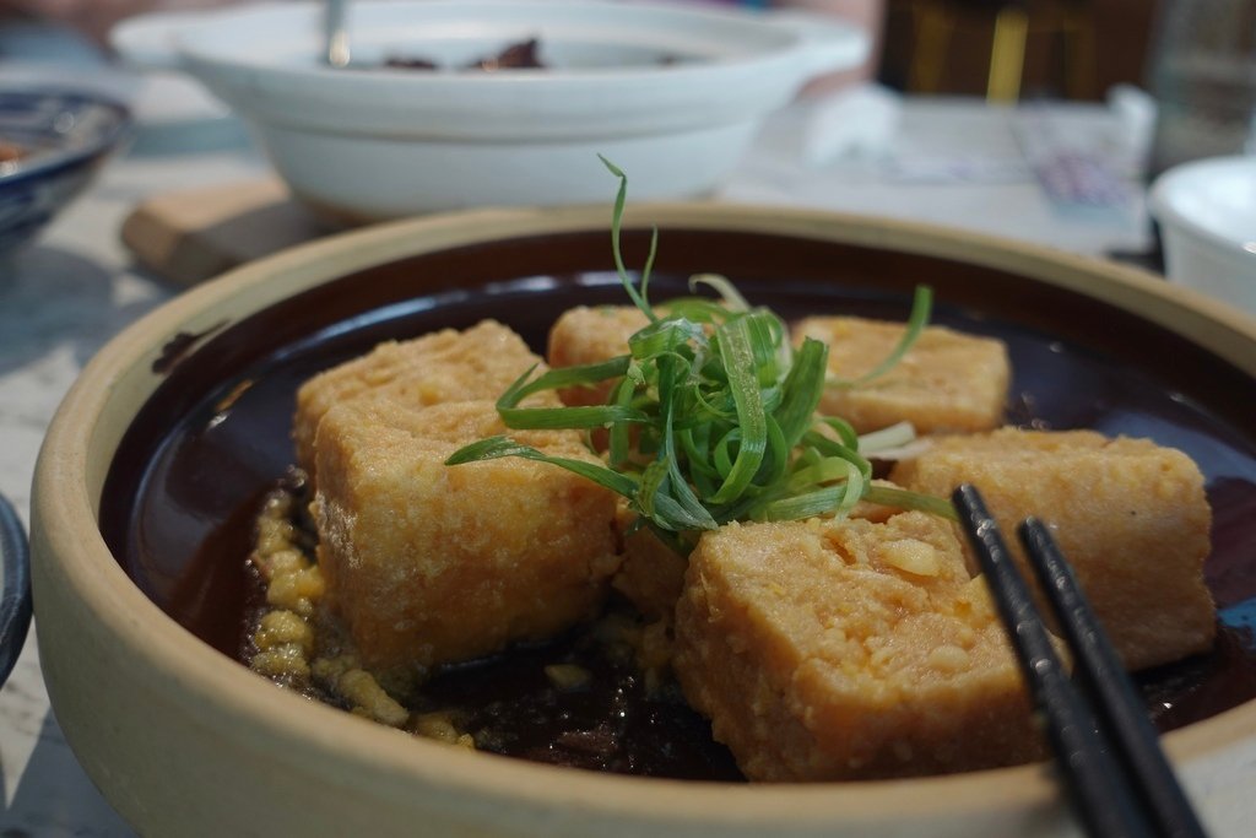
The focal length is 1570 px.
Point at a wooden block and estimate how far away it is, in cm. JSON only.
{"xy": [217, 228], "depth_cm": 37.0}
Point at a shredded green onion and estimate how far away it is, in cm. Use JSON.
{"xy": [714, 415], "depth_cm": 22.6}
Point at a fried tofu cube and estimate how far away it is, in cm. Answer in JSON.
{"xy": [849, 650], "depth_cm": 19.3}
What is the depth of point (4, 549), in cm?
21.6
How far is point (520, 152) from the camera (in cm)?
33.7
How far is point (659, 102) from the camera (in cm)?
33.6
